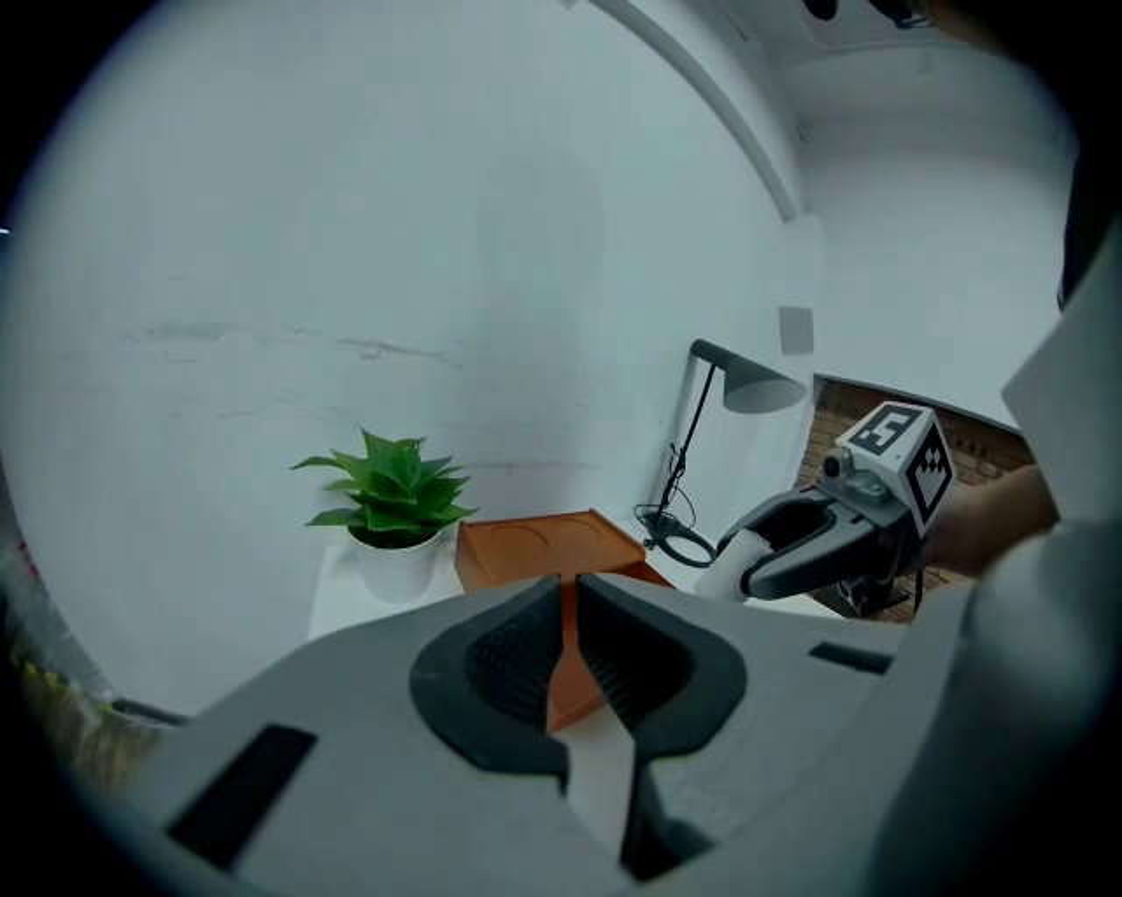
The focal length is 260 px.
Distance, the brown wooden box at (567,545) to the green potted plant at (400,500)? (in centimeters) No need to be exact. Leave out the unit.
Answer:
23
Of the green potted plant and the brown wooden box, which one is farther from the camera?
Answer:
brown wooden box
